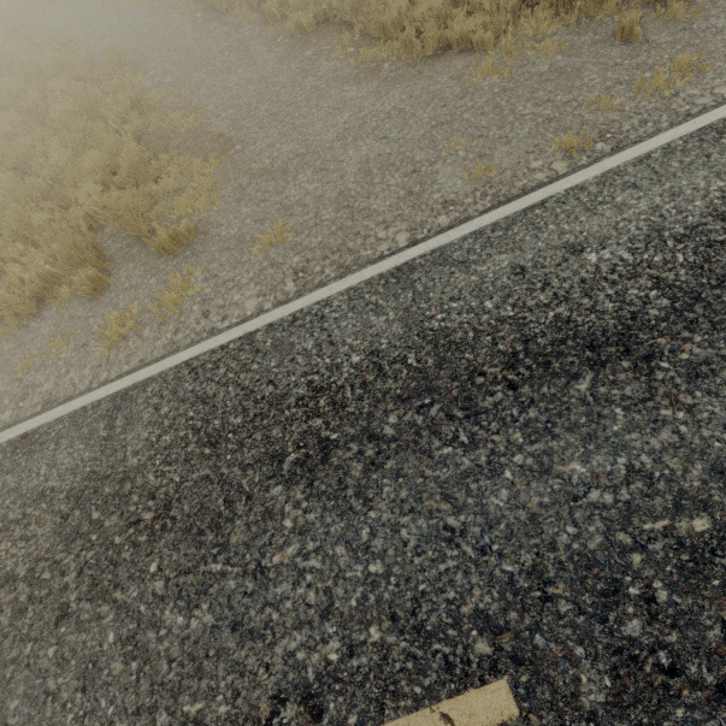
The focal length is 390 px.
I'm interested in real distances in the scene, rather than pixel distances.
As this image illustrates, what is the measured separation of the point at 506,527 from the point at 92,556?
352 centimetres

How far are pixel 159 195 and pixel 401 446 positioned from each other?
20.7ft

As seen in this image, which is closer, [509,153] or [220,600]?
[220,600]

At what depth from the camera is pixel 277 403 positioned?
372 centimetres

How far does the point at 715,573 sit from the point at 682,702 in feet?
2.33

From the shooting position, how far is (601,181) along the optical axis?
3.94 metres

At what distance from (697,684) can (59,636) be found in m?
4.44

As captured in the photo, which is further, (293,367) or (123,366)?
(123,366)

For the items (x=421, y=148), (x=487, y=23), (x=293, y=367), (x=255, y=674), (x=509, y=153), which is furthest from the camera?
(x=487, y=23)

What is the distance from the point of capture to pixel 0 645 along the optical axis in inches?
131

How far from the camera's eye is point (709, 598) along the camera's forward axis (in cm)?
222

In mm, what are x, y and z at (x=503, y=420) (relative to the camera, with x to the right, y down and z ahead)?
(1110, 452, 3018)

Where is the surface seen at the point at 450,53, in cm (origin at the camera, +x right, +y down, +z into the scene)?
(150, -528, 644)

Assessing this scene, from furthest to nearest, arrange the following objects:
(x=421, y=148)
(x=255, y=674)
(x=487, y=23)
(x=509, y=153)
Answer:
1. (x=487, y=23)
2. (x=421, y=148)
3. (x=509, y=153)
4. (x=255, y=674)

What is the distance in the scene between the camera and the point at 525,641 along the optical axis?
2370mm

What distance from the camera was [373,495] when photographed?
303 cm

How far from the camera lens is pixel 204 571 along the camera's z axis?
313 centimetres

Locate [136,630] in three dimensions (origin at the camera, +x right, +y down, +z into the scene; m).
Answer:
(-1.75, 2.07, 3.06)

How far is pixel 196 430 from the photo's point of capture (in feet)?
12.6

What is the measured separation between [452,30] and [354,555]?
26.4 ft

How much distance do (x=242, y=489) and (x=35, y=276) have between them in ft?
16.8

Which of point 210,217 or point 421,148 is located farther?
point 210,217

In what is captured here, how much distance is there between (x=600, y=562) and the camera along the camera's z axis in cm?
244
